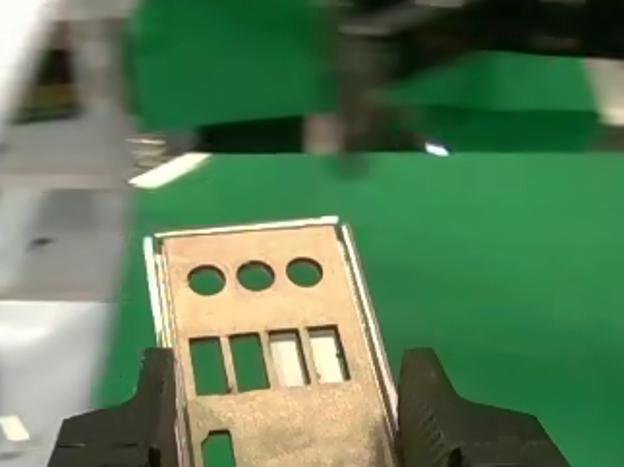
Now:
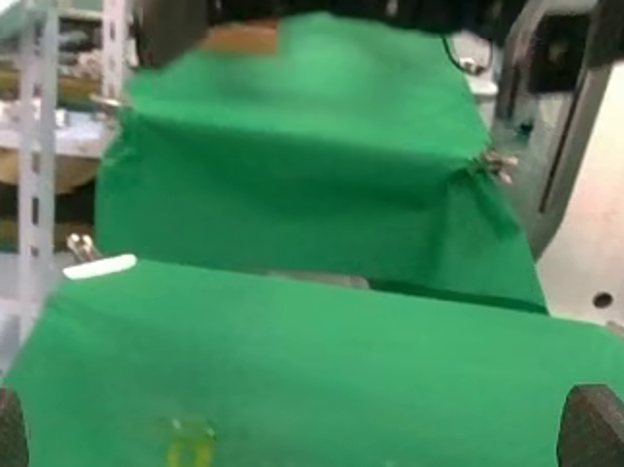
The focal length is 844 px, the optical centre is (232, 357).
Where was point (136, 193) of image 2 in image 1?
[170, 53]
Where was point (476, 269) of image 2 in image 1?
[526, 85]
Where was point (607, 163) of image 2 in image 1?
out of view
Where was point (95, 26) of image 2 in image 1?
out of view
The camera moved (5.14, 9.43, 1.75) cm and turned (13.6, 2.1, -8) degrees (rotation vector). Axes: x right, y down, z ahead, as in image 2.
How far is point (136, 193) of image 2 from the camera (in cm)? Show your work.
Match in image 1: (170, 53)
Lens distortion: small
With the camera's turn undone = (170, 53) rotated by (-13.6, -2.1, 8) degrees = (170, 257)
Shift in y = 257 - 193 = 64 px
Pixels from centre = 257 - 357 = -100 px
Depth = (focal length * move down - pixels from centre * move ahead) / shift = (844 * 9.43 - (-100) * 1.75) / 64 = (7958.92 - (-175)) / 64 = 8133.92 / 64 = 127.1 cm
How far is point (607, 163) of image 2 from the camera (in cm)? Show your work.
Match in image 1: out of view, so can't triangulate
Depth by eye: about 182.2 cm
